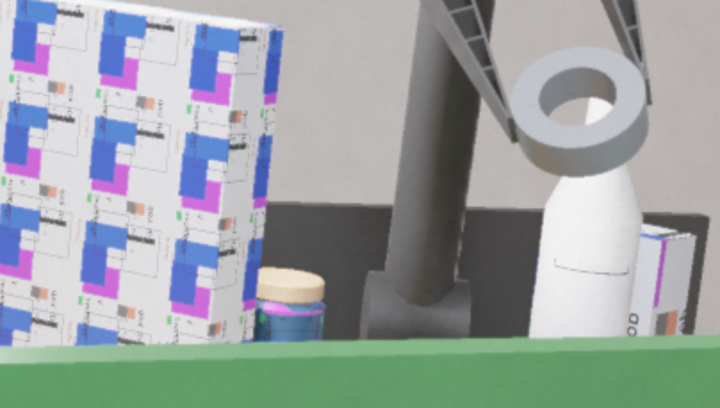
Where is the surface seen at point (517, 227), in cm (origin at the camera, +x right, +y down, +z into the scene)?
(16.6, 2.4, 189.4)

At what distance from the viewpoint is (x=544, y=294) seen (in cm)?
138.0

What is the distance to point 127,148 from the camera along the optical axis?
3.507 ft

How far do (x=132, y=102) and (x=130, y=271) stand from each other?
10.0 centimetres

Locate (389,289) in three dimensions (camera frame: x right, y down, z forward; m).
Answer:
(0.020, 0.058, 1.216)

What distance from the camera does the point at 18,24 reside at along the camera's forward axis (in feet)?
3.595

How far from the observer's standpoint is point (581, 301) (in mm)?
1363

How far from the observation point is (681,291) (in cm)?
149.1

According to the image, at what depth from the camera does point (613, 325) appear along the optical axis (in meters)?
1.372

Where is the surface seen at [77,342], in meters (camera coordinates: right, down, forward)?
(-0.170, 0.084, 1.097)

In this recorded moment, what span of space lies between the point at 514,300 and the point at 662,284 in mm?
460

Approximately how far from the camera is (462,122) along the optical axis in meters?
1.178

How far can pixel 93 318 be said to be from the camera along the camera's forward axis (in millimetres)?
1090

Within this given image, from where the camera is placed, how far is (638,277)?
1.458 metres
